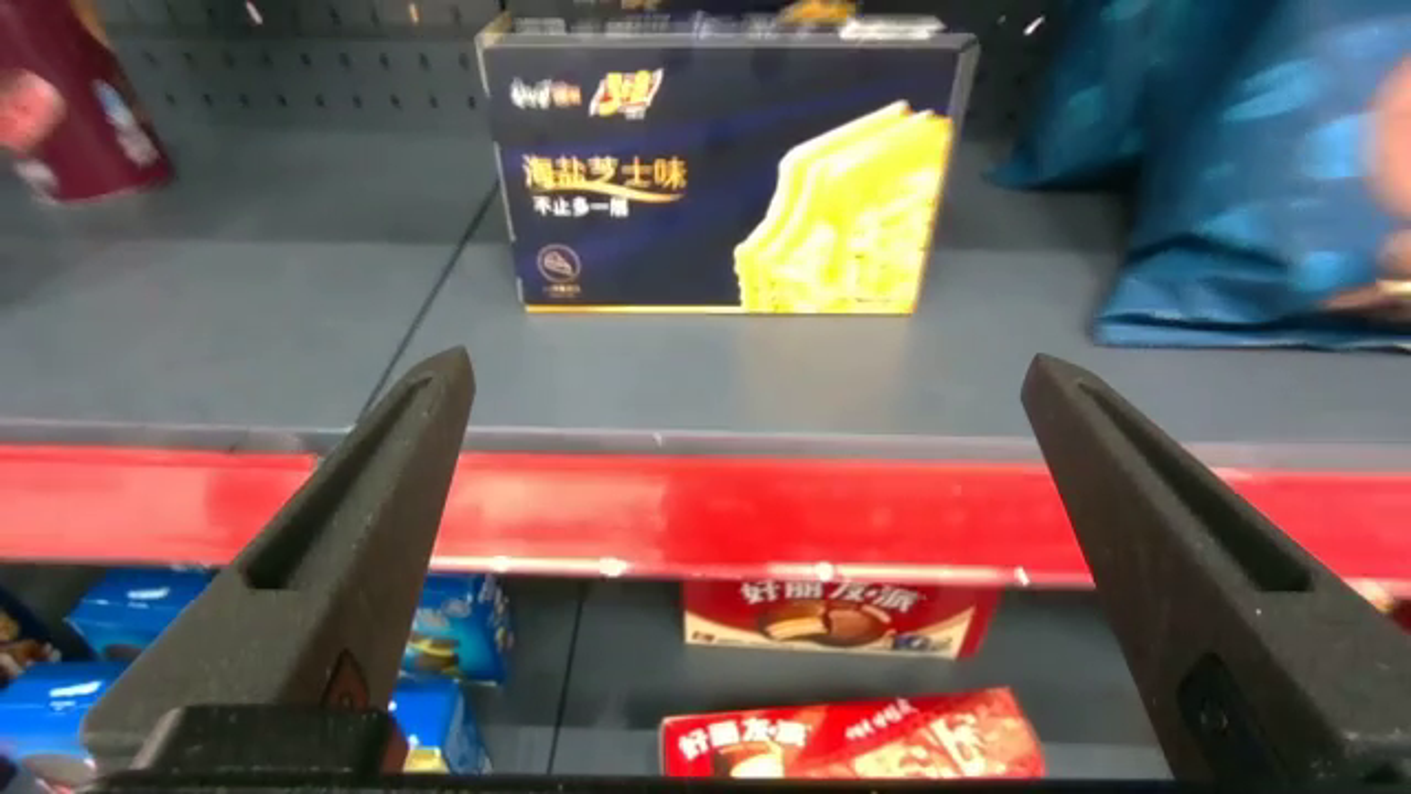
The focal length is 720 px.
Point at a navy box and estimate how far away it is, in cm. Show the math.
Location: (728, 179)
Endpoints: (497, 161), (951, 161)
Size in the image = 951 - 497 = 454 px
Actual size ≈ 16.8 cm
Distance from the camera = focal length · actual size / size in the image = 720 · 16.8 / 454 = 26.6 cm
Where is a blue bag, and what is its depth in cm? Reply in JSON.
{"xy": [1235, 179], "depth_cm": 26.6}
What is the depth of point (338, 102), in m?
0.48
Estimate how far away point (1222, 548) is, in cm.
8.3
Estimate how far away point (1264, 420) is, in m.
0.25
